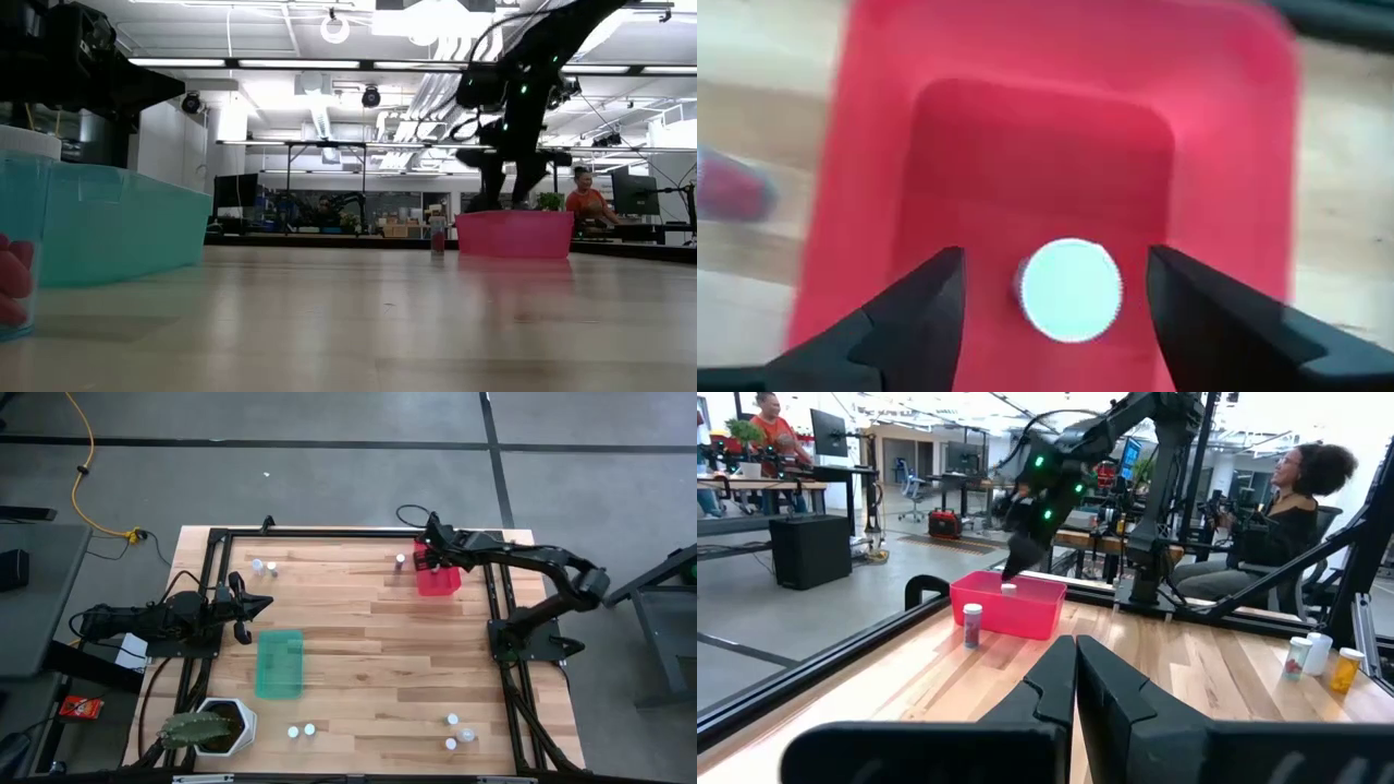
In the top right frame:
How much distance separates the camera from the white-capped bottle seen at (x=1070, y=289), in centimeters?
I'd estimate 12.8 centimeters.
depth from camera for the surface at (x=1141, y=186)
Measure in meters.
It's roughly 0.206 meters from the lens.
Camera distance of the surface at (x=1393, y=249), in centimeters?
Maybe 21.8 centimeters.
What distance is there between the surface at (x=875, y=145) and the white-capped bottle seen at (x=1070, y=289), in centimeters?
Around 8.8 centimeters.
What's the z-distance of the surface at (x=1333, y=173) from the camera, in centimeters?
21.9 centimeters from the camera.
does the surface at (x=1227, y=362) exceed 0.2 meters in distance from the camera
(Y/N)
N
